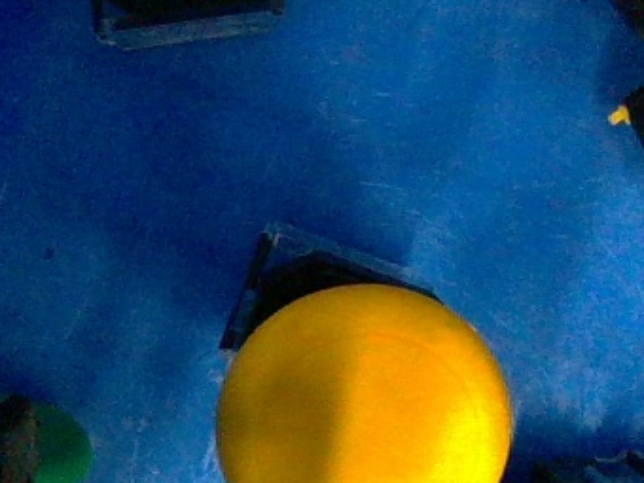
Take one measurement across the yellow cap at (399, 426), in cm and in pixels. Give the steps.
Actual span: about 3.7 cm
Edge pixels: (218, 426), (510, 426)
Apparent span = 510 - 218 = 292 px
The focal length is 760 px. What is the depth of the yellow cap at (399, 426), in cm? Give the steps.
Depth = focal length * actual span / apparent span = 760 * 3.7 / 292 = 9.6 cm
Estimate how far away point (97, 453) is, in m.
0.17
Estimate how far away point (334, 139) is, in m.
0.17
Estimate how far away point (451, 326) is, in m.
0.10
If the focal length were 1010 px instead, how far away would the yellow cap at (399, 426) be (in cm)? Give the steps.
Depth = focal length * actual span / apparent span = 1010 * 3.7 / 292 = 12.8 cm
